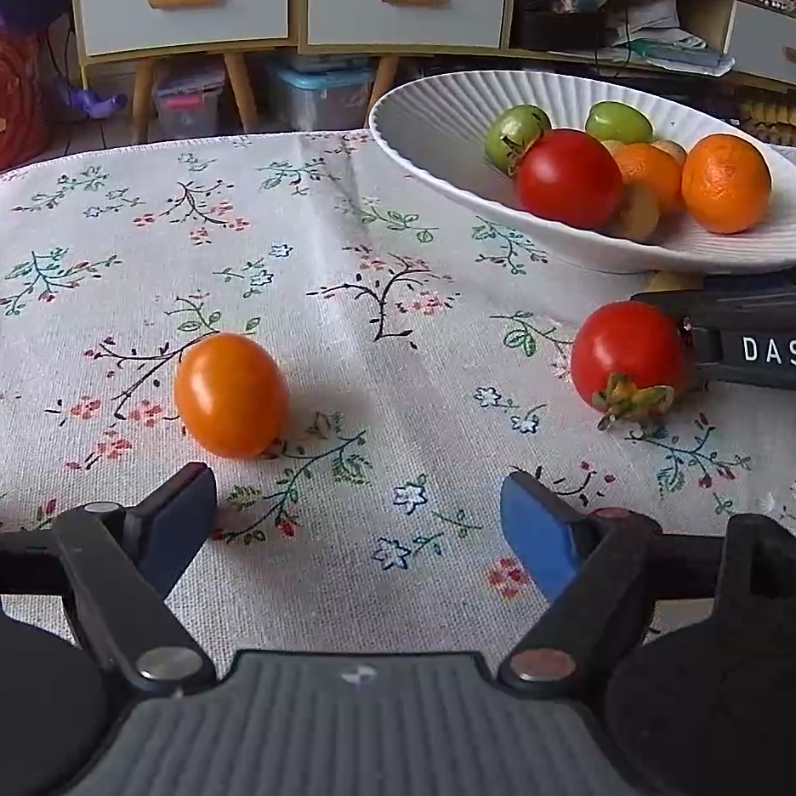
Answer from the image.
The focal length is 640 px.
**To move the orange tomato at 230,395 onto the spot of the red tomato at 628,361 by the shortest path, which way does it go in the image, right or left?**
Right.

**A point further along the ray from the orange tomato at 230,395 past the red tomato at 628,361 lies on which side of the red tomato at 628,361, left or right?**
Right.

